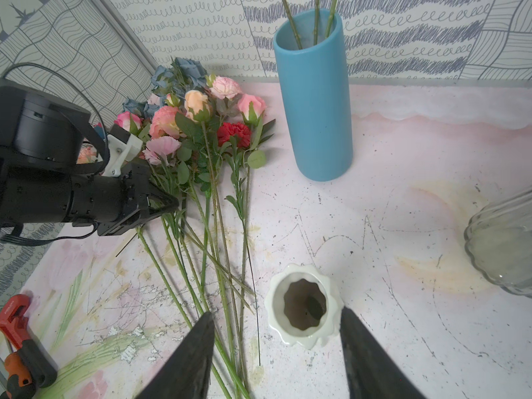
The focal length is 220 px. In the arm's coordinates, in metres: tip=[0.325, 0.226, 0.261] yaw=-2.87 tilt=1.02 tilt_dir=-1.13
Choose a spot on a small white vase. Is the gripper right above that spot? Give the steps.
Small white vase: pixel (280, 306)
Where the gripper would land: (302, 328)
Gap right in the image ~ -0.017 m
Gap up in the image ~ 0.014 m
Image right, in the arm's axes = (cos(yaw), sin(yaw)) = (cos(-2.87), sin(-2.87)) = (-0.963, -0.268)
Image up, in the arm's axes = (-sin(yaw), cos(yaw)) = (0.268, -0.963)
Move = gap right * image right + gap up * image up = -0.017 * (-0.963, -0.268) + 0.014 * (0.268, -0.963) = (0.020, -0.009) m
Goal = tip + move = (0.325, 0.226) + (0.020, -0.009) = (0.345, 0.217) m
Length of the move = sqrt(0.020**2 + (-0.009)**2) = 0.022 m
Lined up (within 0.02 m)? 0.022 >= 0.02, so no
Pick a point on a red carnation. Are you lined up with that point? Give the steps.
Red carnation: pixel (238, 129)
Where the gripper would land: (302, 328)
Gap right in the image ~ -0.121 m
Gap up in the image ~ 0.309 m
Image right, in the arm's axes = (cos(yaw), sin(yaw)) = (cos(-2.87), sin(-2.87)) = (-0.963, -0.268)
Image up, in the arm's axes = (-sin(yaw), cos(yaw)) = (0.268, -0.963)
Move = gap right * image right + gap up * image up = -0.121 * (-0.963, -0.268) + 0.309 * (0.268, -0.963) = (0.199, -0.265) m
Goal = tip + move = (0.325, 0.226) + (0.199, -0.265) = (0.524, -0.039) m
Length of the move = sqrt(0.199**2 + (-0.265)**2) = 0.331 m
Lined up (within 0.02 m)? 0.331 >= 0.02, so no
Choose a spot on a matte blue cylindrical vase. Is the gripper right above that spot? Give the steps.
Matte blue cylindrical vase: pixel (311, 69)
Where the gripper would land: (302, 328)
Gap right in the image ~ 0.027 m
Gap up in the image ~ 0.214 m
Image right, in the arm's axes = (cos(yaw), sin(yaw)) = (cos(-2.87), sin(-2.87)) = (-0.963, -0.268)
Image up, in the arm's axes = (-sin(yaw), cos(yaw)) = (0.268, -0.963)
Move = gap right * image right + gap up * image up = 0.027 * (-0.963, -0.268) + 0.214 * (0.268, -0.963) = (0.031, -0.213) m
Goal = tip + move = (0.325, 0.226) + (0.031, -0.213) = (0.356, 0.013) m
Length of the move = sqrt(0.031**2 + (-0.213)**2) = 0.215 m
Lined up (within 0.02 m)? 0.215 >= 0.02, so no
